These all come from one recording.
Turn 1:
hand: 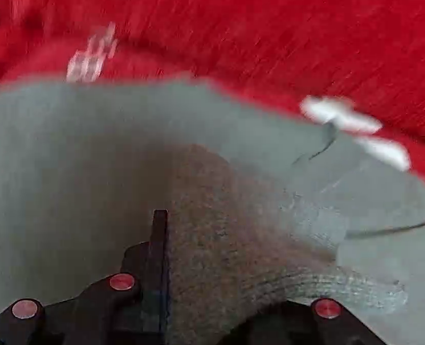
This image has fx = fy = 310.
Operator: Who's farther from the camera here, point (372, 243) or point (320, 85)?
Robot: point (320, 85)
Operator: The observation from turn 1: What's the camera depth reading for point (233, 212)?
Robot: around 12.7 cm
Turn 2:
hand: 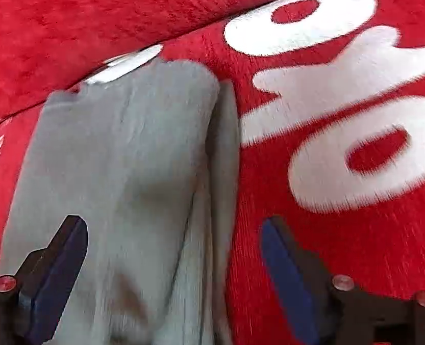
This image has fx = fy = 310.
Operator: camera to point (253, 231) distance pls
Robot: around 19.3 cm
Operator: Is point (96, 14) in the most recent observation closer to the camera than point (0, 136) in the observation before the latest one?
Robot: no
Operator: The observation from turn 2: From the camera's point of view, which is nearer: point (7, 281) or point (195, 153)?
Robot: point (7, 281)
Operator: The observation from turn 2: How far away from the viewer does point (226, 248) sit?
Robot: around 18.7 cm
